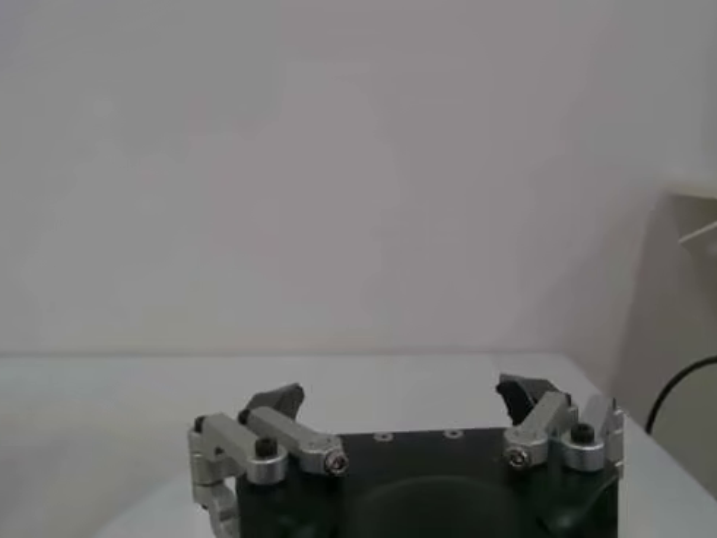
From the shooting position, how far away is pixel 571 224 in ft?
1.847

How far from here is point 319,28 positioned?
510mm

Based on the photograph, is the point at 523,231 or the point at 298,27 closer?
the point at 298,27

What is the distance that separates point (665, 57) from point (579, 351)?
0.353 metres

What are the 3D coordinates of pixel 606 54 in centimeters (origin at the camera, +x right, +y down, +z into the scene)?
(27.1, -23.3, 51.5)

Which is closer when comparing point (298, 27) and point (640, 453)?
point (640, 453)

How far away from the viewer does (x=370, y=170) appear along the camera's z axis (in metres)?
0.548

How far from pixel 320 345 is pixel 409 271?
0.475 feet

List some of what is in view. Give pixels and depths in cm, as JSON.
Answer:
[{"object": "white plate", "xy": [402, 395], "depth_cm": 49.8}]

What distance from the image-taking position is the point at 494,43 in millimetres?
513

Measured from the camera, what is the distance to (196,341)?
0.599 metres

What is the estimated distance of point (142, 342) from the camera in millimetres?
598

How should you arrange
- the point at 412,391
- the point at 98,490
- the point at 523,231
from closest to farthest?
the point at 98,490, the point at 412,391, the point at 523,231

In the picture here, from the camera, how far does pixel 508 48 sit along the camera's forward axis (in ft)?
1.688

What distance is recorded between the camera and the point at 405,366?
56.9 centimetres

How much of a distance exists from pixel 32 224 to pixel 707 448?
862 mm

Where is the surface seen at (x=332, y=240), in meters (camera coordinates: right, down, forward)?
(-0.030, -0.033, 0.568)

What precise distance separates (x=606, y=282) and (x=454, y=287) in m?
0.189
